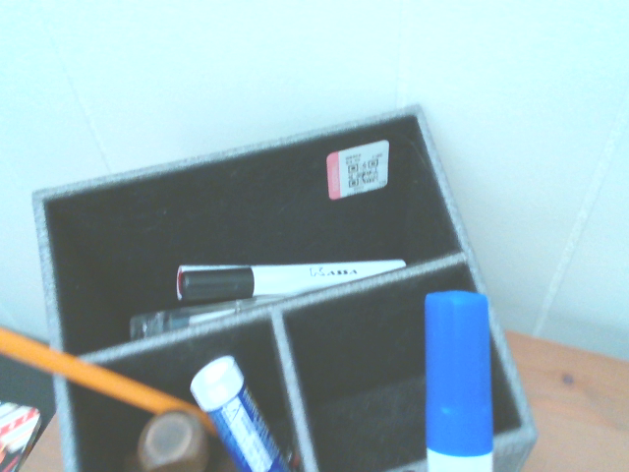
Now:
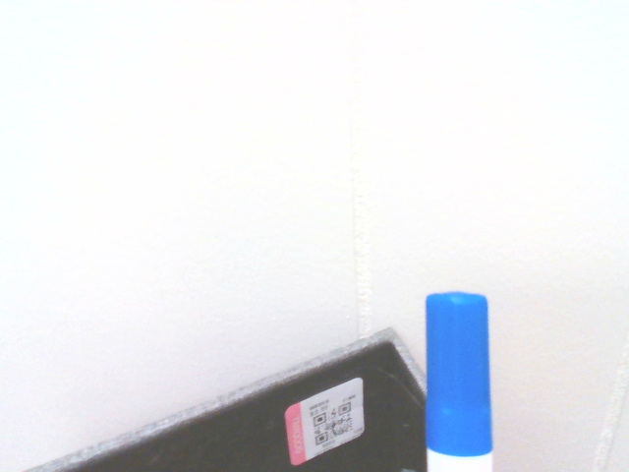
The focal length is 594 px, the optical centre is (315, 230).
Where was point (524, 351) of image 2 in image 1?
[524, 138]
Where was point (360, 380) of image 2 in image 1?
[387, 142]
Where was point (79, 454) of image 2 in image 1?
[185, 161]
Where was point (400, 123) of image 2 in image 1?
out of view
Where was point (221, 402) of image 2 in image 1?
[281, 142]
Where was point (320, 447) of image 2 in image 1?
[352, 190]
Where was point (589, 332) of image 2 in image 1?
[579, 128]
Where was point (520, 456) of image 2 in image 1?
[509, 221]
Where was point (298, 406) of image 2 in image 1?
[337, 155]
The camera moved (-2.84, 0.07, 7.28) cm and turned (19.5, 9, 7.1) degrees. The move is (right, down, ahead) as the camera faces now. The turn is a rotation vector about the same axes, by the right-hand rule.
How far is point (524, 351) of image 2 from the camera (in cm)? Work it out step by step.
Match in image 1: (524, 138)
Lens distortion: small
Without the rotation = (524, 138) rotated by (-19.5, -9, -7.1) degrees = (423, 323)
Disparity in x = 423 - 524 = -101 px
Pixels from centre = 423 - 315 = 108 px
Depth = (focal length * move right - pixels from centre * move ahead) / disparity = (594 * (-2.84) - 108 * 7.28) / (-101) = (-1686.96 - 786.24) / (-101) = -2473.2 / (-101) = 24.5 cm
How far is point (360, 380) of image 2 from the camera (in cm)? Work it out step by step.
Match in image 1: (387, 142)
Lens distortion: small
Without the rotation = (387, 142) rotated by (-19.5, -9, -7.1) degrees = (294, 344)
Disparity in x = 294 - 360 = -66 px
Pixels from centre = 294 - 315 = -21 px
Depth = (focal length * move right - pixels from centre * move ahead) / disparity = (594 * (-2.84) - (-21) * 7.28) / (-66) = (-1686.96 - (-152.88)) / (-66) = -1534.08 / (-66) = 23.2 cm
